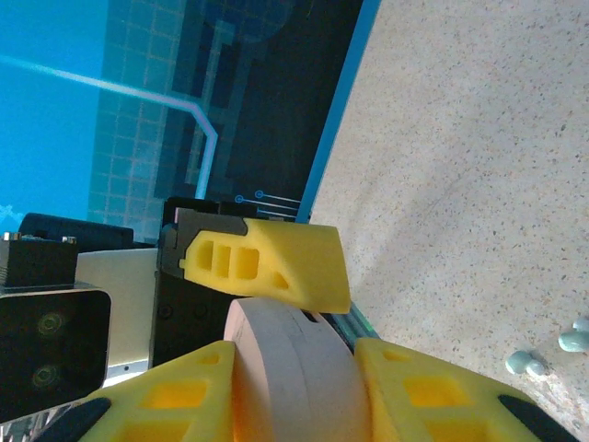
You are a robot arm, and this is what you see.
Say the depth of pixel (x=553, y=24). Use cm. Answer: ~32.1 cm
Guess how far pixel (x=555, y=207) is from the lens. Use cm. Answer: ~29.7 cm
Give me the depth of pixel (x=290, y=106). Use cm. Answer: ~71.0 cm
Depth reading at pixel (x=45, y=276)? Use cm. Answer: ~13.0 cm
in the picture how much farther away pixel (x=52, y=28) is than pixel (x=320, y=380)
Use cm. Answer: ~47.1 cm
